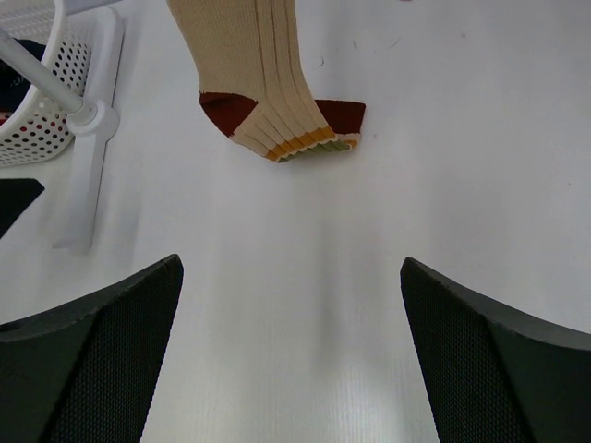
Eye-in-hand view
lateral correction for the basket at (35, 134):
Left
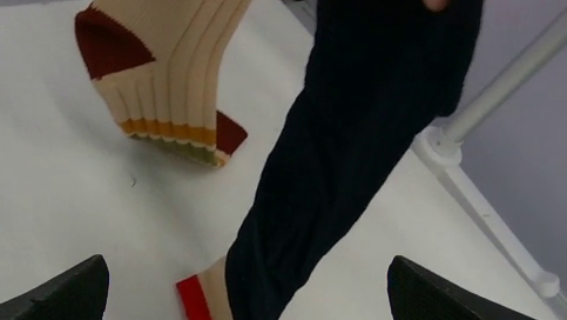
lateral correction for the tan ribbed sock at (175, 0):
Left
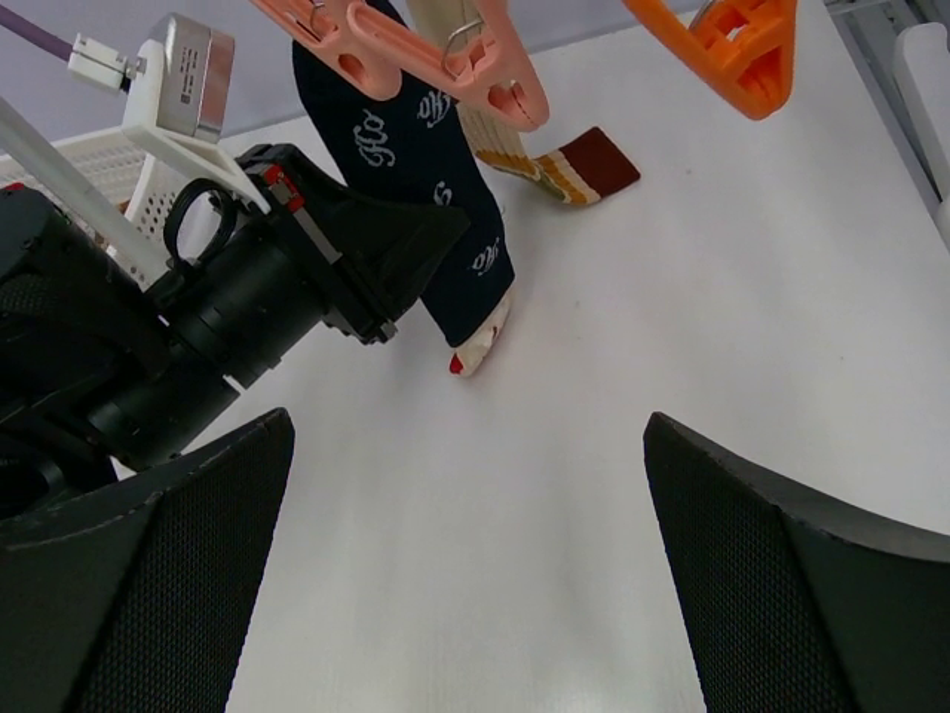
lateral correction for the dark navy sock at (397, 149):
Left
